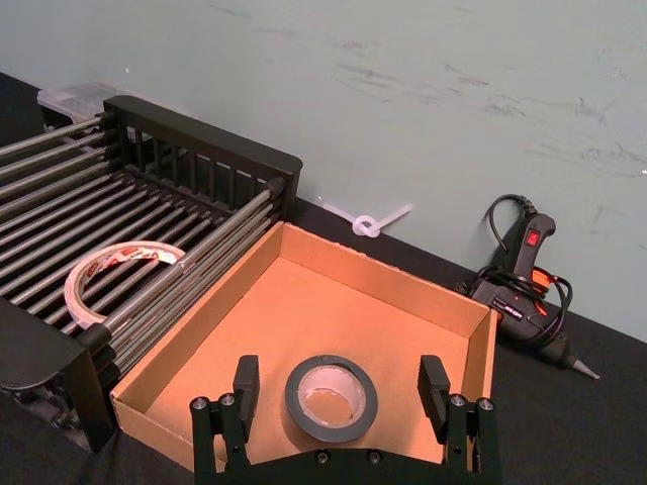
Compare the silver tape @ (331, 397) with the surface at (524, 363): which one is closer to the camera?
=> That would be the silver tape @ (331, 397).
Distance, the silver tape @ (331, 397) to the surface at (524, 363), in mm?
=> 173 millimeters
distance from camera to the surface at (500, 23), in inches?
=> Close to 11.7 inches.
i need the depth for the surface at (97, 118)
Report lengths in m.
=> It's 0.379 meters away.
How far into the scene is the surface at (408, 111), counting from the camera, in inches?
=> 14.3 inches from the camera.
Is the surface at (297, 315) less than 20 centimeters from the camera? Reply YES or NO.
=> NO
